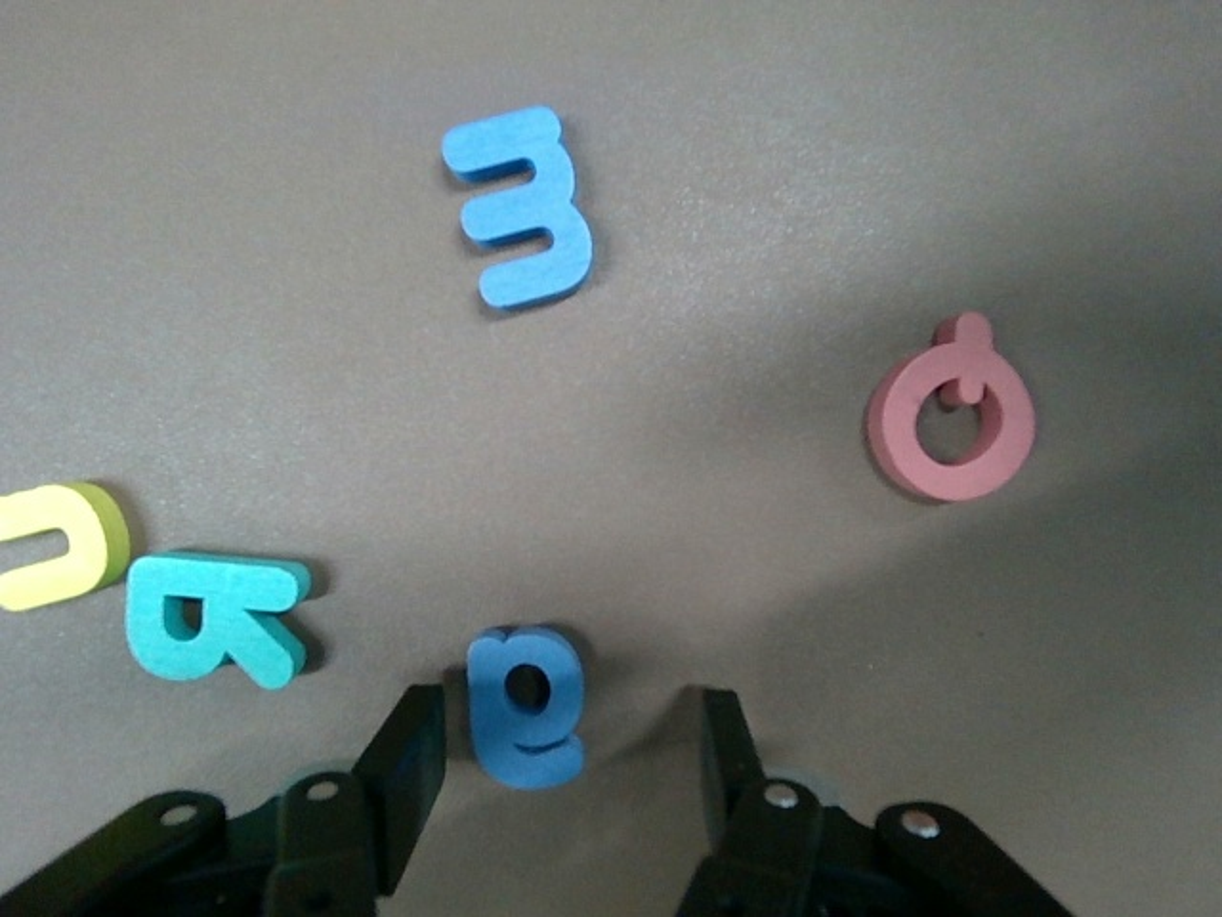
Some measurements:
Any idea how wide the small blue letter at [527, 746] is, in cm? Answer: Approximately 2.3 cm
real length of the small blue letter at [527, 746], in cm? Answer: Approximately 3.4 cm
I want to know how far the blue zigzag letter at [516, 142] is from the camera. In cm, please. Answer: Approximately 14.5 cm
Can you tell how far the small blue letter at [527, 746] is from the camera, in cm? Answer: Approximately 15.6 cm
